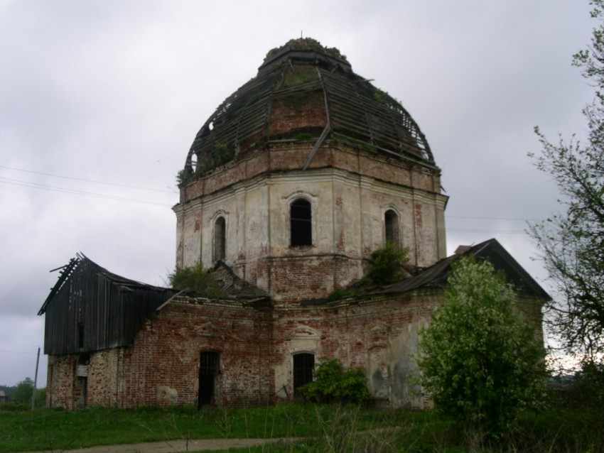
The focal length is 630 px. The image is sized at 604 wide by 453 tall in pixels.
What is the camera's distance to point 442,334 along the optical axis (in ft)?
43.5

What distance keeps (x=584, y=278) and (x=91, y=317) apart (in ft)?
49.4

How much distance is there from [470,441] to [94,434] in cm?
994

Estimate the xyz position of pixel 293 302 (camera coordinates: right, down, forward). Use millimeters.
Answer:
(-276, 2584, 21391)

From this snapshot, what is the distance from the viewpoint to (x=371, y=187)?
2302 centimetres

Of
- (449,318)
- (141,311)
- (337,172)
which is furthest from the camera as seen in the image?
(337,172)

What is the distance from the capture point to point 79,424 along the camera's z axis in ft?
51.0

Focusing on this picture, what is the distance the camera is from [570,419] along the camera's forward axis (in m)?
11.7

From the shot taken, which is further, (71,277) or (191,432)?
(71,277)

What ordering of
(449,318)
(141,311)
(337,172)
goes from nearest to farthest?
(449,318) → (141,311) → (337,172)

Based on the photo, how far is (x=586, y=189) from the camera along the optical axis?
11562 mm

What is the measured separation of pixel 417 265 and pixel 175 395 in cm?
999

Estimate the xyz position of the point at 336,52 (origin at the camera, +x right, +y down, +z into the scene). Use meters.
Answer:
(1.47, -7.43, 27.05)

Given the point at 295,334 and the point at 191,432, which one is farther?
the point at 295,334

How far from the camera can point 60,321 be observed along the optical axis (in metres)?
22.5

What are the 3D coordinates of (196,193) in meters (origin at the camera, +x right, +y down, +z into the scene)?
(-4.30, -1.35, 25.78)

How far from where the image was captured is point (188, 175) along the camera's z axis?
26.6m

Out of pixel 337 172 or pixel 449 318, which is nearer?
pixel 449 318

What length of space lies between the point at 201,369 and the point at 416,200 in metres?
10.3

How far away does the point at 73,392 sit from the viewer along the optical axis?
2105cm

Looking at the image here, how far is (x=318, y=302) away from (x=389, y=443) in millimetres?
14703

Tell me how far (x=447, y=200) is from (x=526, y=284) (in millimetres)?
6340

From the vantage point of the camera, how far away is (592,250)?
11219mm
